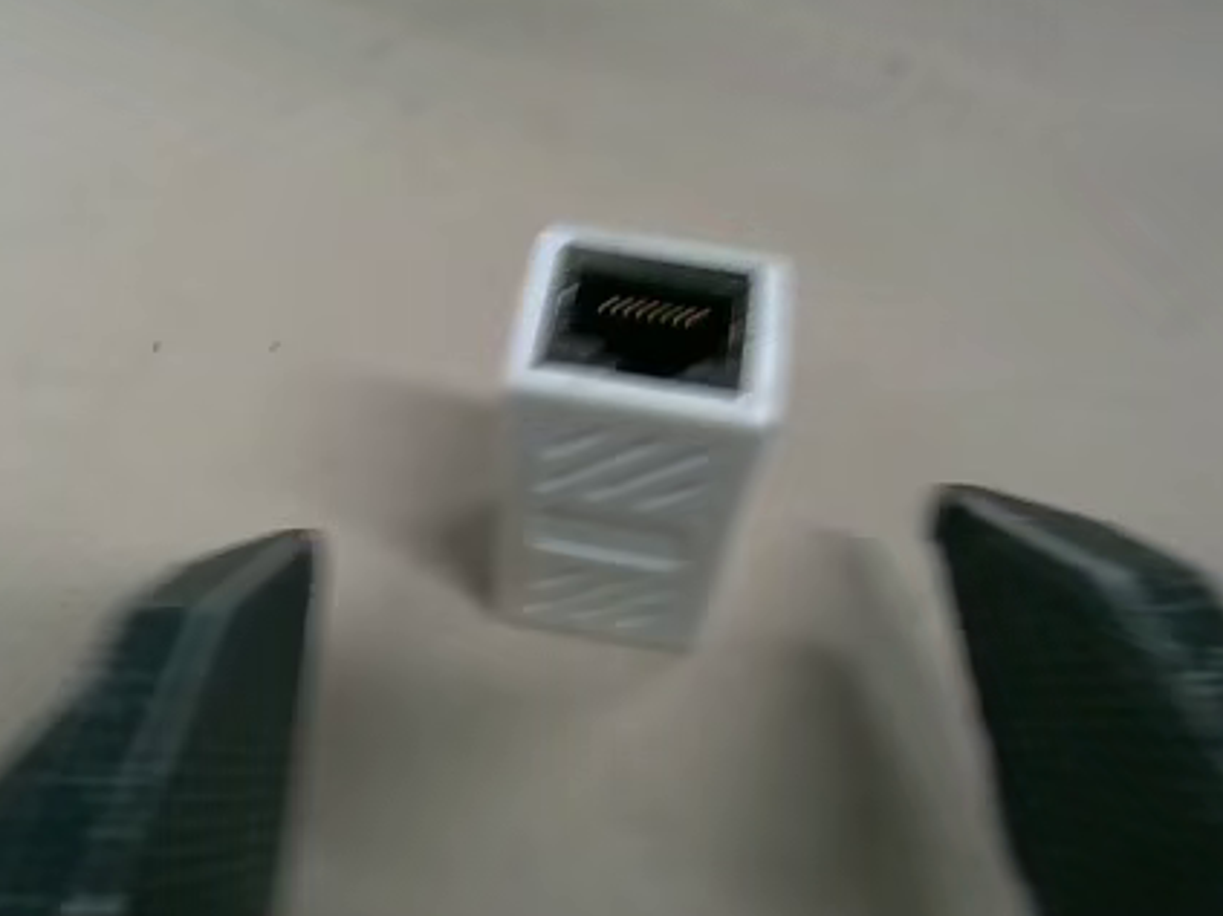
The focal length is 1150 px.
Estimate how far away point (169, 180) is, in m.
0.140
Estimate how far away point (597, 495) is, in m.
0.091
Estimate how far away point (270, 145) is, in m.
0.145
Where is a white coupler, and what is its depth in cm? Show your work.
Position in the image: (640, 431)
Opposite edges: (504, 419), (758, 461)
Size in pixels = √((758 - 504)² + (461 - 419)²) = 257 px
Actual size ≈ 1.9 cm
Distance from the camera = focal length × actual size / size in pixels = 1150 × 1.9 / 257 = 8.5 cm
